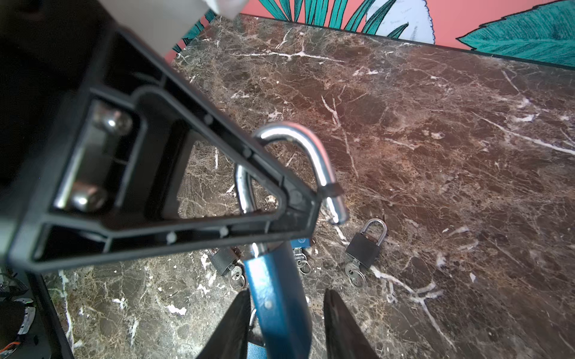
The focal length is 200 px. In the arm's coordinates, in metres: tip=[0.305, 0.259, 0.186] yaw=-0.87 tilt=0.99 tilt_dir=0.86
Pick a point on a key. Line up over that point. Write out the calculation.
Key: at (351, 270)
Going straight down, the gripper lands at: (283, 301)
Offset right in the picture ≈ 0.044 m
Offset up in the picture ≈ 0.032 m
Picture right, in the arm's axes = (cos(yaw), sin(yaw)) = (cos(-0.87), sin(-0.87)) = (0.645, -0.764)
Picture up, in the arm's axes = (-sin(yaw), cos(yaw)) = (0.764, 0.645)
Move = offset right × picture right + offset up × picture up = 0.044 × (0.645, -0.764) + 0.032 × (0.764, 0.645) = (0.053, -0.013) m
New position = tip + move = (0.305, 0.259) + (0.053, -0.013) = (0.358, 0.246) m
Length of the move = √(0.053² + (-0.013)²) = 0.055 m
Lined up before moving (within 0.02 m)? 0.055 ≥ 0.02, so no
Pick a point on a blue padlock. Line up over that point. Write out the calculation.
Blue padlock: at (277, 292)
Going straight down, the gripper lands at: (283, 301)
Offset right in the picture ≈ 0.002 m
Offset up in the picture ≈ 0.002 m
Picture right, in the arm's axes = (cos(yaw), sin(yaw)) = (cos(-0.87), sin(-0.87)) = (0.645, -0.764)
Picture up, in the arm's axes = (-sin(yaw), cos(yaw)) = (0.764, 0.645)
Move = offset right × picture right + offset up × picture up = 0.002 × (0.645, -0.764) + 0.002 × (0.764, 0.645) = (0.003, 0.000) m
New position = tip + move = (0.305, 0.259) + (0.003, 0.000) = (0.308, 0.259) m
Length of the move = √(0.003² + 0.000²) = 0.003 m
Lined up before moving (within 0.02 m)? 0.003 < 0.02, so yes
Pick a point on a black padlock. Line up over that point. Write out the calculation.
Black padlock: at (364, 248)
Going straight down, the gripper lands at: (283, 301)
Offset right in the picture ≈ 0.062 m
Offset up in the picture ≈ 0.054 m
Picture right, in the arm's axes = (cos(yaw), sin(yaw)) = (cos(-0.87), sin(-0.87)) = (0.645, -0.764)
Picture up, in the arm's axes = (-sin(yaw), cos(yaw)) = (0.764, 0.645)
Move = offset right × picture right + offset up × picture up = 0.062 × (0.645, -0.764) + 0.054 × (0.764, 0.645) = (0.081, -0.013) m
New position = tip + move = (0.305, 0.259) + (0.081, -0.013) = (0.386, 0.246) m
Length of the move = √(0.081² + (-0.013)²) = 0.082 m
Lined up before moving (within 0.02 m)? 0.082 ≥ 0.02, so no
